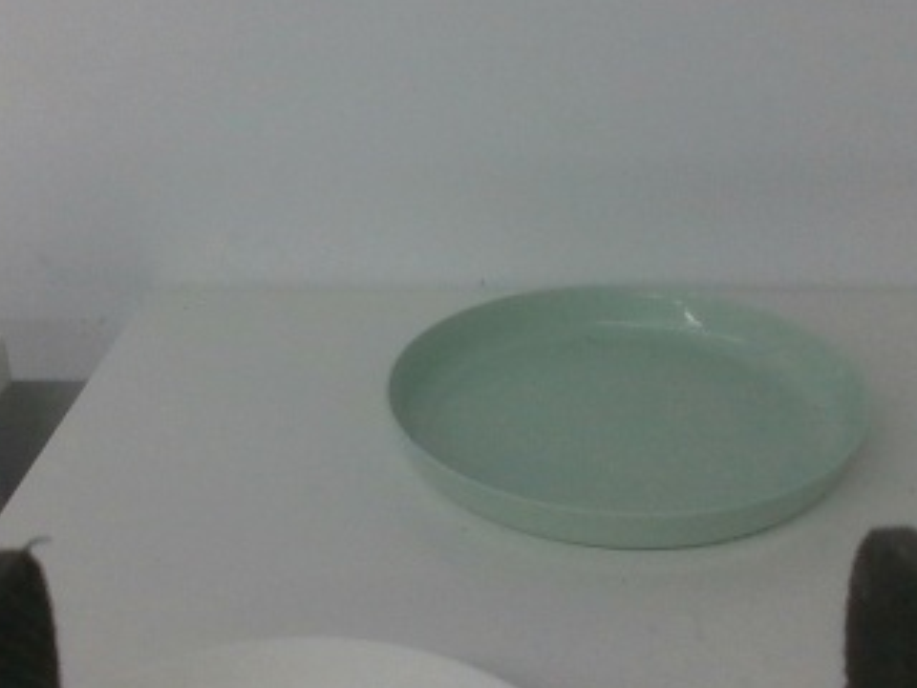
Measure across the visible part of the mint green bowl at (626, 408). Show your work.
Actual size ≈ 18.8 cm
Opposite edges: (396, 418), (866, 418)
Apparent size = 866 − 396 = 470 px
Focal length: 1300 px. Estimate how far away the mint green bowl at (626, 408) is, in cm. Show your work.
Depth = focal length × actual size ÷ apparent size = 1300 × 18.8 ÷ 470 = 52.0 cm
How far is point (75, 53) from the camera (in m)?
0.632
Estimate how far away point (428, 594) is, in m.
0.441
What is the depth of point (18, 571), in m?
0.109
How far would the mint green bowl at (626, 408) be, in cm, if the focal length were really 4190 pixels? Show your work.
Depth = focal length × actual size ÷ apparent size = 4190 × 18.8 ÷ 470 = 167.6 cm
